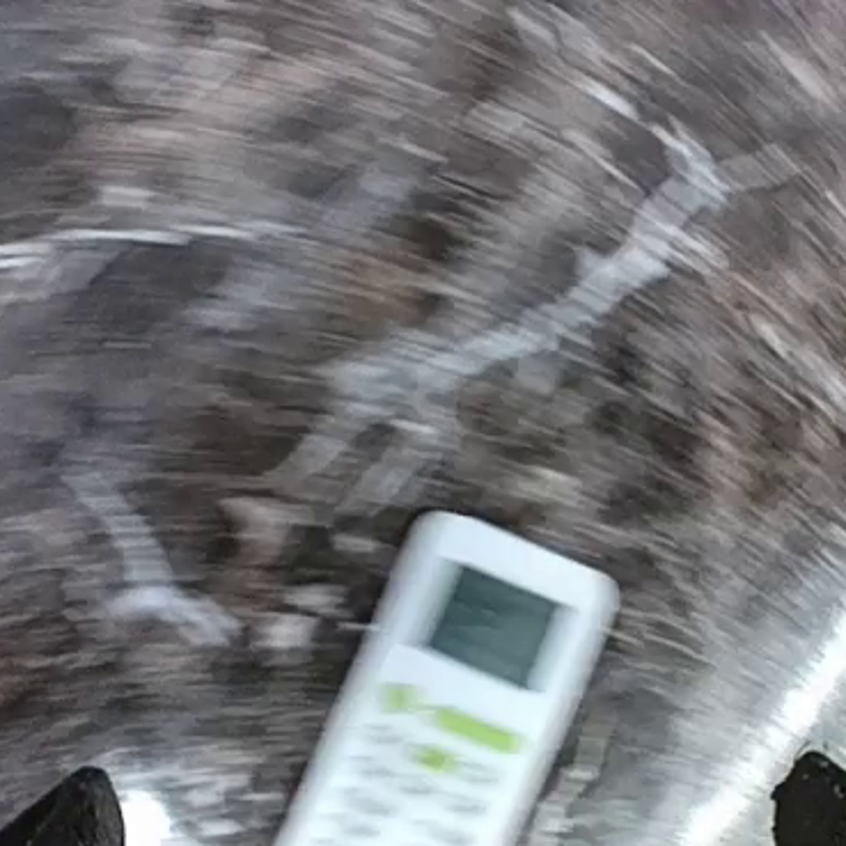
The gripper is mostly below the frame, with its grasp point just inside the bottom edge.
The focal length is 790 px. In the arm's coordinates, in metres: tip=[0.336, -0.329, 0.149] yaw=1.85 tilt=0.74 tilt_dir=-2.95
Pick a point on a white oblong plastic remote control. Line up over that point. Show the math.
White oblong plastic remote control: pixel (471, 670)
Spot straight below the gripper: (417, 732)
Gap right in the image ≈ 0.015 m
Gap up in the image ≈ 0.016 m
Image right, in the arm's axes = (cos(yaw), sin(yaw)) = (cos(1.85), sin(1.85)) = (-0.276, 0.961)
Image up, in the arm's axes = (-sin(yaw), cos(yaw)) = (-0.961, -0.276)
Move = gap right × image right + gap up × image up = 0.015 × (-0.276, 0.961) + 0.016 × (-0.961, -0.276) = (-0.020, 0.010) m
Goal = tip + move = (0.336, -0.329) + (-0.020, 0.010) = (0.316, -0.319) m
Length of the move = √((-0.020)² + 0.010²) = 0.022 m
Already lined up (within 0.02 m)? 0.022 ≥ 0.02, so no
